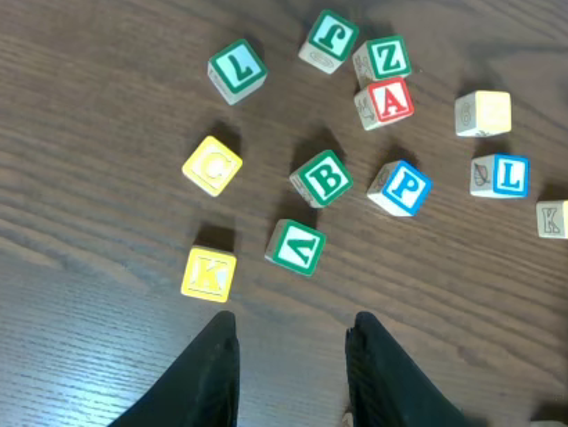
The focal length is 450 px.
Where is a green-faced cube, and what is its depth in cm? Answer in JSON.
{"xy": [236, 67], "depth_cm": 30.4}
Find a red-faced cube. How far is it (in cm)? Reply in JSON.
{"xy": [384, 101], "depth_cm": 32.5}
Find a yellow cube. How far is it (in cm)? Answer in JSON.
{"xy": [211, 165], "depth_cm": 29.6}
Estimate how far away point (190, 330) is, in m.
0.31
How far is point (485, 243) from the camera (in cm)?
36.6
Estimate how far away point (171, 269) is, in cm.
31.4
